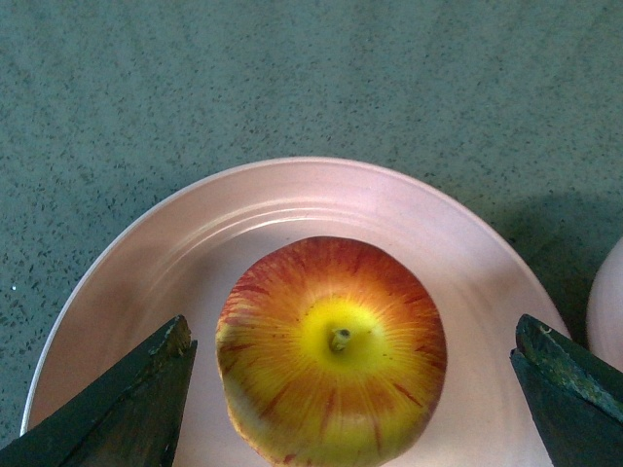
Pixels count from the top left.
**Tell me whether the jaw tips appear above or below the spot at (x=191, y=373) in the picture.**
The jaw tips appear above the spot at (x=191, y=373) in the picture.

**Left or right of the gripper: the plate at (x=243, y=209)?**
Relative to the end effector, the plate at (x=243, y=209) falls on the left.

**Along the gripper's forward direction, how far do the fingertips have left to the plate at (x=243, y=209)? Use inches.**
Counting only the direction the gripper points, the plate at (x=243, y=209) is ahead of the jaw tips by 3.3 inches.

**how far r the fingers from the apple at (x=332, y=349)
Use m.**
From the end effector fingertips to the apple at (x=332, y=349) it is 0.008 meters.

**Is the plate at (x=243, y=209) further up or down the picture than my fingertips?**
In the picture, the plate at (x=243, y=209) appears further up.

